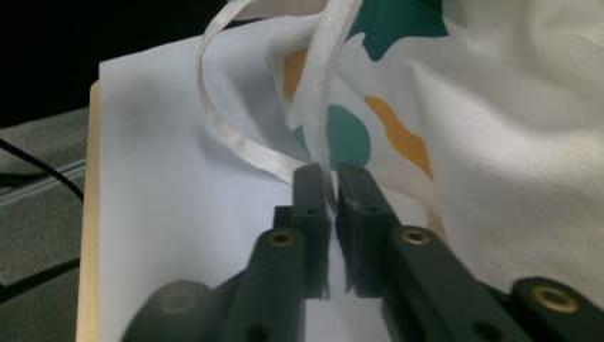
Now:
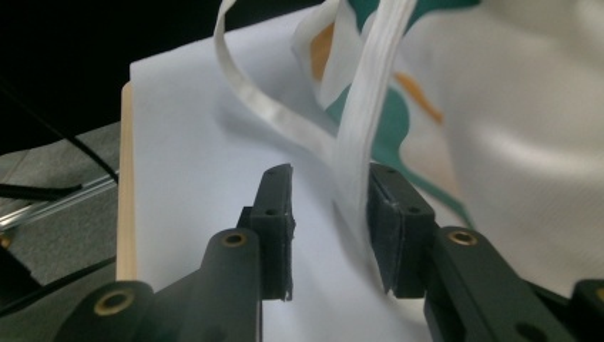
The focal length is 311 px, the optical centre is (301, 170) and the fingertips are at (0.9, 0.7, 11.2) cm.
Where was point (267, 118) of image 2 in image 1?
[229, 144]
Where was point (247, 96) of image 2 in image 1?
[212, 120]
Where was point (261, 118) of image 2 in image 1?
[225, 143]
